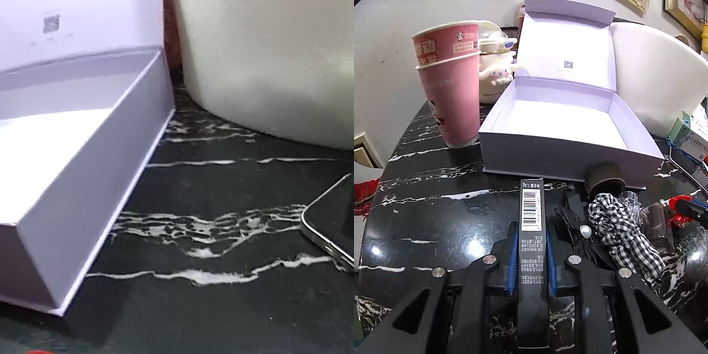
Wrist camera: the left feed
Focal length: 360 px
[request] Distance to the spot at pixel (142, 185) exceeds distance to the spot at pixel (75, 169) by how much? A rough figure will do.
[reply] ~7cm.
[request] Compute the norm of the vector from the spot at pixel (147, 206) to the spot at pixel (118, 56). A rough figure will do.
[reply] ~16cm.
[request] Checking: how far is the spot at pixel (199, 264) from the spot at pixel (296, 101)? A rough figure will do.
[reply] ~15cm.
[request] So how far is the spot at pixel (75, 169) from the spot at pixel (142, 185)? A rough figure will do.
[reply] ~8cm.
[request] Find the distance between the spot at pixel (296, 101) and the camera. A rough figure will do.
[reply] ~25cm.
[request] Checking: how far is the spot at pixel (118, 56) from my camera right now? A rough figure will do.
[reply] ~31cm.
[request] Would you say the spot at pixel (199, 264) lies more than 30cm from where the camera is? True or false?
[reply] False.
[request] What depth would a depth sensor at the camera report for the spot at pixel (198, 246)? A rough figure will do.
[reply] ~19cm.
